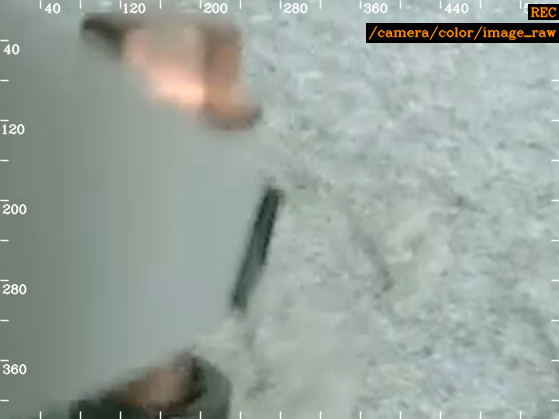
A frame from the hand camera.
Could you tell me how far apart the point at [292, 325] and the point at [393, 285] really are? 28 mm
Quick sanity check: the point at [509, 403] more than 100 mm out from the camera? yes
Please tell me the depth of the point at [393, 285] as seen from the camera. 224 mm
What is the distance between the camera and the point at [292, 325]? 211 mm
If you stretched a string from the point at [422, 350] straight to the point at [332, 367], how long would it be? 22 mm
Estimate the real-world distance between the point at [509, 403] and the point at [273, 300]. 56 mm
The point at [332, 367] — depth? 205 mm
